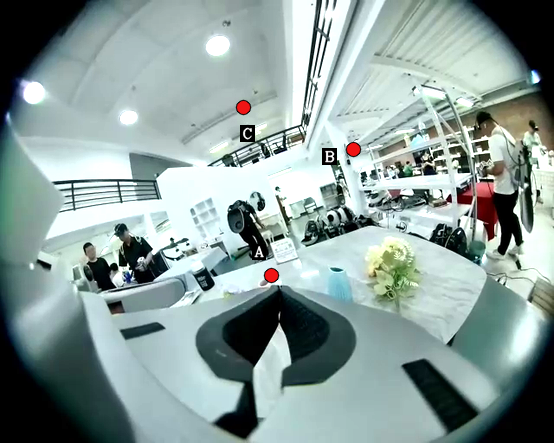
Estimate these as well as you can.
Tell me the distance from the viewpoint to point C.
Approx. 4.85 m
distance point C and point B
Approx. 5.77 m
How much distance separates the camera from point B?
Approx. 2.26 m
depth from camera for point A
Approx. 0.59 m
